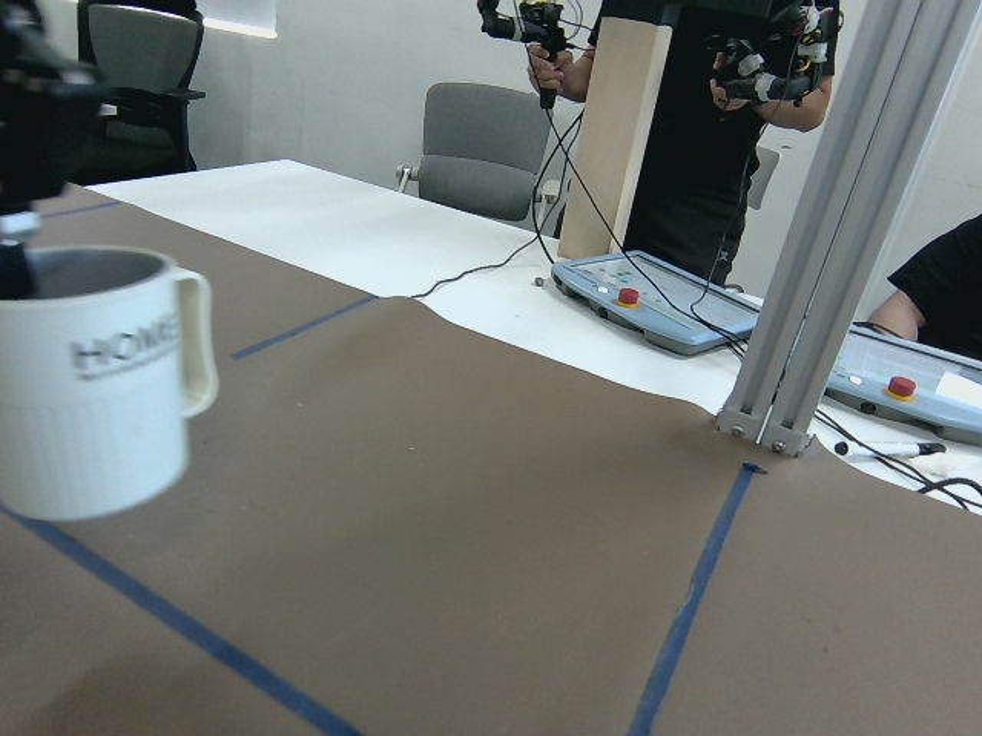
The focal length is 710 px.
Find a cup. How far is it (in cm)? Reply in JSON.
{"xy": [108, 359], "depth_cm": 27.6}
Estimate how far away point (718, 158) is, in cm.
140.4
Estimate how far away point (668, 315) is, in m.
0.997
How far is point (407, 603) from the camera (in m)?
0.381
